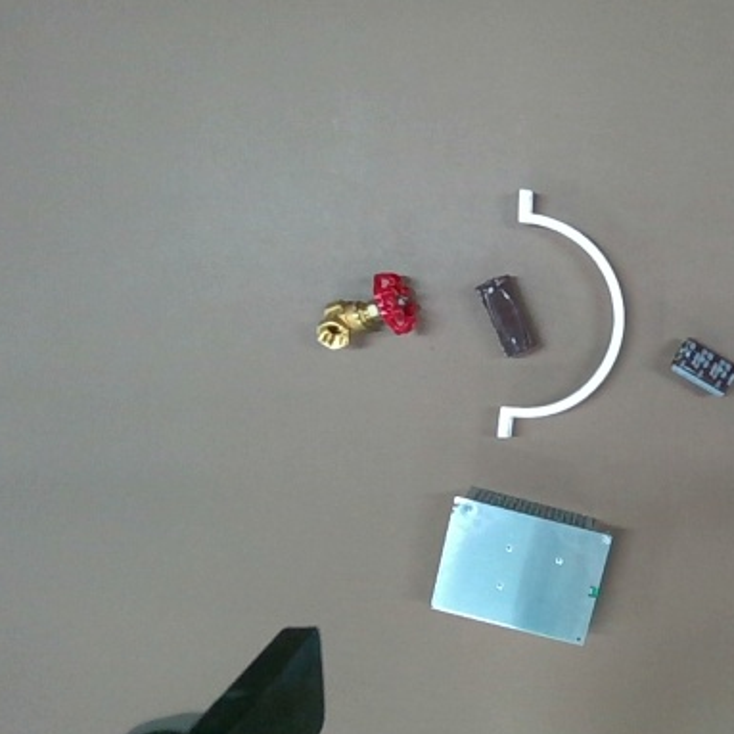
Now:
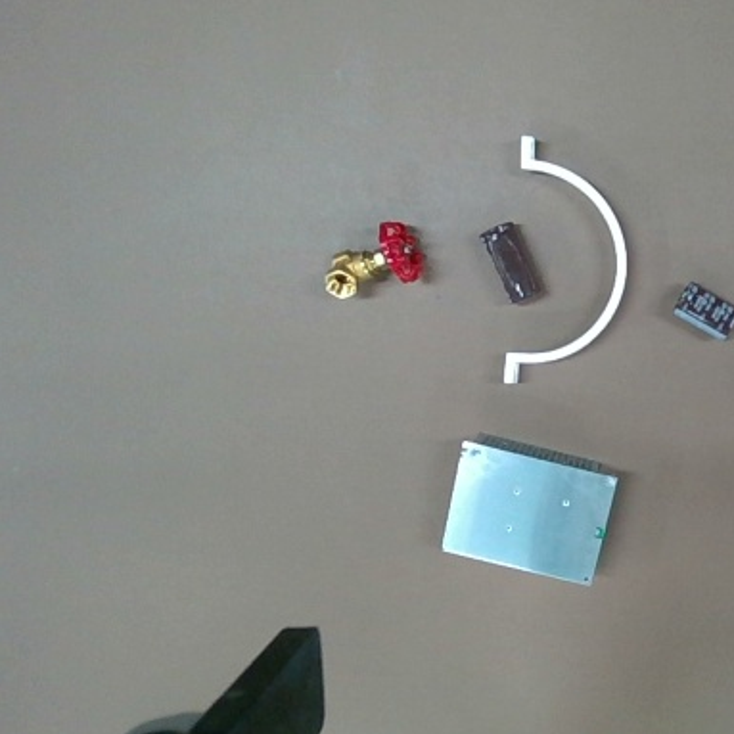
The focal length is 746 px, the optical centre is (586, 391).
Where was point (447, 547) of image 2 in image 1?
[436, 604]
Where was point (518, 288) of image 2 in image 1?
[513, 341]
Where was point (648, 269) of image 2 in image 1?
[646, 324]
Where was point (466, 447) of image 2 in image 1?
[458, 502]
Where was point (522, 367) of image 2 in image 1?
[516, 421]
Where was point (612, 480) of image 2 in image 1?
[606, 537]
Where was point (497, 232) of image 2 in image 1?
[493, 286]
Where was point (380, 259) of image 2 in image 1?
[373, 311]
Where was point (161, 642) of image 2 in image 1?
[137, 699]
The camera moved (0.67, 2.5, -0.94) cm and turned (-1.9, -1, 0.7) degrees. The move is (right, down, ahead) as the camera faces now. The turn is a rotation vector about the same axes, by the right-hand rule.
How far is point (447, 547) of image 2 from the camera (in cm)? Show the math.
In image 1: (436, 604)
Lens distortion: small
Corrected for the turn = (436, 604) rotated by (1.9, 1, -0.7) degrees = (453, 579)
Disparity in y = 579 - 547 = 32 px
Pixels from centre = 579 - 391 = 188 px
Depth = (focal length · move down - pixels from centre · move ahead) / disparity = (746 · 2.5 - 188 · (-0.94)) / 32 = (1865 - (-176.72)) / 32 = 2041.72 / 32 = 63.8 cm
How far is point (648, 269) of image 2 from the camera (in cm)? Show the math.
In image 1: (646, 324)
Lens distortion: small
Corrected for the turn = (646, 324) rotated by (1.9, 1, -0.7) degrees = (658, 298)
Disparity in y = 298 - 269 = 29 px
Pixels from centre = 298 - 391 = -93 px
Depth = (focal length · move down - pixels from centre · move ahead) / disparity = (746 · 2.5 - (-93) · (-0.94)) / 29 = (1865 - 87.42) / 29 = 1777.58 / 29 = 61.3 cm
